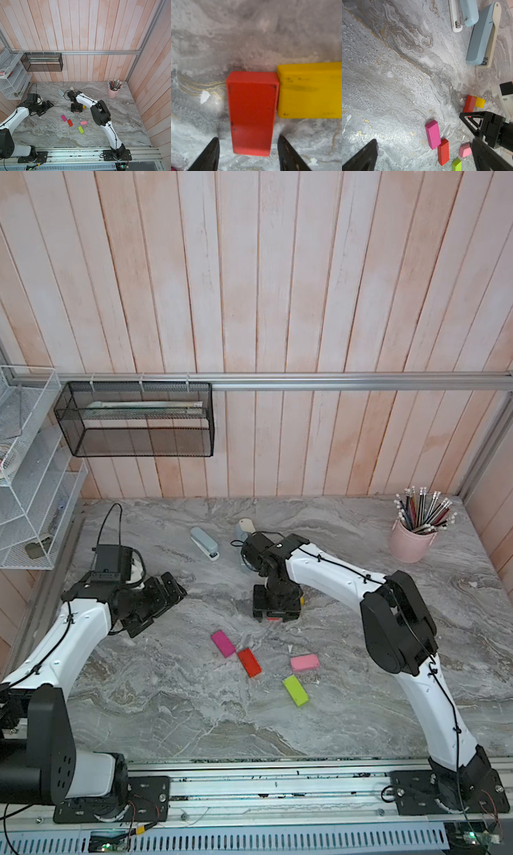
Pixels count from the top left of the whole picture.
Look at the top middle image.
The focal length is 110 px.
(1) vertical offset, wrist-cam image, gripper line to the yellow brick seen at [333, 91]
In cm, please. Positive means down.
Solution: -6.0
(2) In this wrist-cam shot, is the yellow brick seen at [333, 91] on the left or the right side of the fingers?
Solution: right
